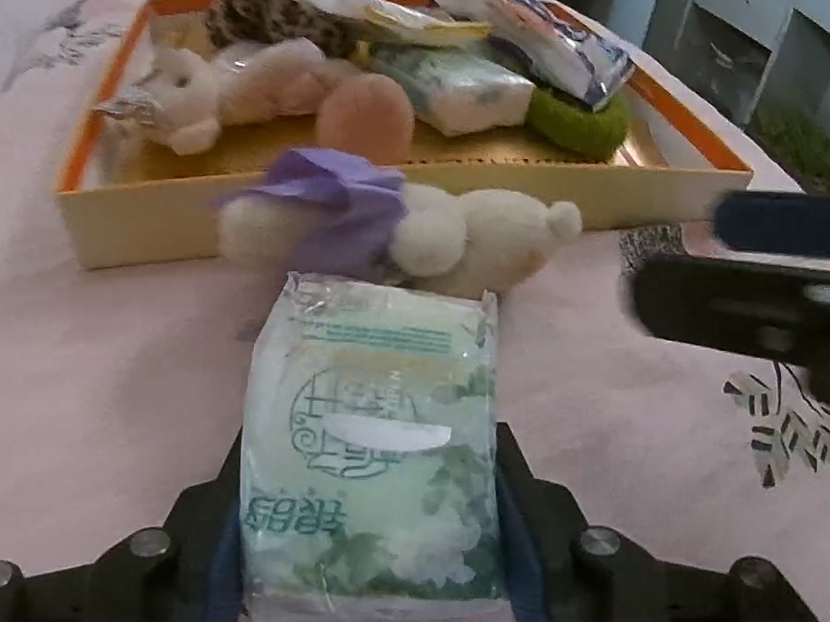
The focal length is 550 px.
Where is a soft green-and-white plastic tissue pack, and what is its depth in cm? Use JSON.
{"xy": [373, 439], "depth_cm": 10.1}
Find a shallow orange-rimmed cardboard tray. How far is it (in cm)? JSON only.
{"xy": [161, 221], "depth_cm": 17.0}
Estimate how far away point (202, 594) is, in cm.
6.8
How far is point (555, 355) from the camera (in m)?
0.173
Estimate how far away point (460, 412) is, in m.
0.107
